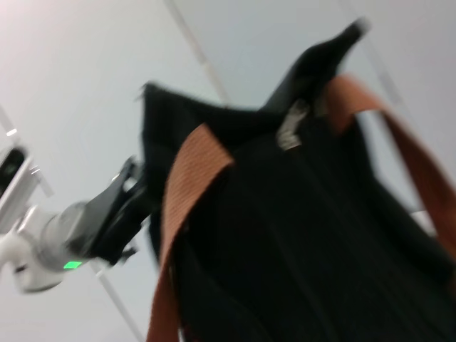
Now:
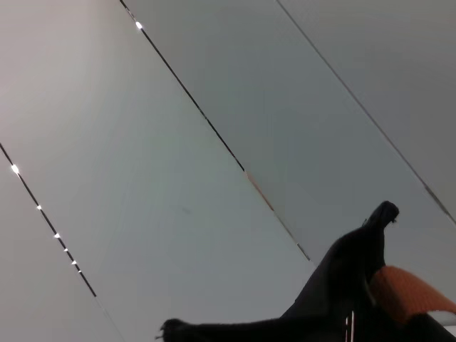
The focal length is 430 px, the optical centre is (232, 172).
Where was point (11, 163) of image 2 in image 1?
out of view
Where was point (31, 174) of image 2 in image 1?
out of view
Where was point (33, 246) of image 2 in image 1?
out of view
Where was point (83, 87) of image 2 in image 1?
out of view
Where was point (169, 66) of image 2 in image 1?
out of view
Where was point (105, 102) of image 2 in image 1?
out of view
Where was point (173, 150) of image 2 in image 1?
[124, 34]
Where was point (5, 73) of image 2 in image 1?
out of view
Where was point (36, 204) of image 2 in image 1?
out of view
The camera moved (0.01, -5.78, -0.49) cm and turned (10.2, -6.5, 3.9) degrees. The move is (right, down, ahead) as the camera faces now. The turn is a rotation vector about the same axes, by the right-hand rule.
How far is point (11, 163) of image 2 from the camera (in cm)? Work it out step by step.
In image 1: out of view, so can't triangulate
Estimated depth ≈ 84.4 cm
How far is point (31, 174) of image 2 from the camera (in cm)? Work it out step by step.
In image 1: out of view, so can't triangulate
Estimated depth ≈ 84.7 cm
